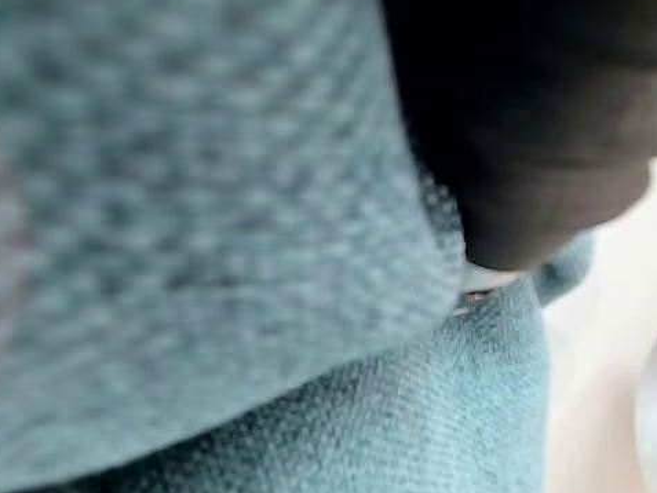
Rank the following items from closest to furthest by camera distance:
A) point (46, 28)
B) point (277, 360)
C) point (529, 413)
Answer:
point (46, 28) < point (277, 360) < point (529, 413)

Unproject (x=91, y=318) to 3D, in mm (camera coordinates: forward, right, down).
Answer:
(55, -28, 9)

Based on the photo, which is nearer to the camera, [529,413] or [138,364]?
[138,364]

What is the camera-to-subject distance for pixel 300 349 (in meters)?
0.07

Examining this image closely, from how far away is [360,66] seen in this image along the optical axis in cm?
5.6

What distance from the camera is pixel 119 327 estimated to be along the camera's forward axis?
0.184 feet

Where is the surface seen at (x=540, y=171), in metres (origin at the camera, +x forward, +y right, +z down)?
(0.060, 0.032, -0.011)

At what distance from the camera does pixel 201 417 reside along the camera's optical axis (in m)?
0.07

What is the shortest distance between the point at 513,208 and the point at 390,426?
4.7cm

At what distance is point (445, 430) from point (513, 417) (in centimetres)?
2.5

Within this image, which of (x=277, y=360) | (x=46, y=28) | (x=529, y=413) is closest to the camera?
(x=46, y=28)

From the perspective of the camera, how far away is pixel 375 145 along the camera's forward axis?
2.40 inches

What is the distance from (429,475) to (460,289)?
0.124 feet

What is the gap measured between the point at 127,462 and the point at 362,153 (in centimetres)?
5.8

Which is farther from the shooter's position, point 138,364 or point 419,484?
point 419,484

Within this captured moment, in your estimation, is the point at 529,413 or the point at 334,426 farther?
the point at 529,413

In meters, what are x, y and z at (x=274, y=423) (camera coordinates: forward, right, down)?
(0.075, -0.009, 0.031)

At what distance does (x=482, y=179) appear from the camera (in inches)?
2.52

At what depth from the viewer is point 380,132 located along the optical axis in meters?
0.06

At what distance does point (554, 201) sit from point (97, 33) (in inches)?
2.48

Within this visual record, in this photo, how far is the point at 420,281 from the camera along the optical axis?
0.07 m

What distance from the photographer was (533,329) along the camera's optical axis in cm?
10.3

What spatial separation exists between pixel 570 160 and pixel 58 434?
8.1 cm
